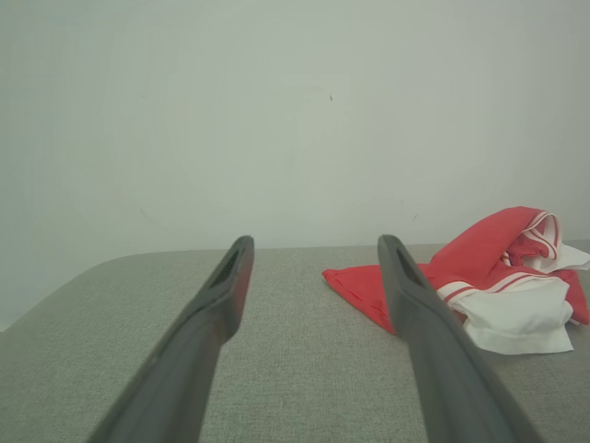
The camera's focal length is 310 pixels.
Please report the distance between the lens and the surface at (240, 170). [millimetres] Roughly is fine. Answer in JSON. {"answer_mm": 657}
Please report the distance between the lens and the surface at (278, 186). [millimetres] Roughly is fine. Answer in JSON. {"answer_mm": 663}
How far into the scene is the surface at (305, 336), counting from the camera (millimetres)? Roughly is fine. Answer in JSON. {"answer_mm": 311}
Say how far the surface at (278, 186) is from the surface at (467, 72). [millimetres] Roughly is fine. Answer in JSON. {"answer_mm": 433}
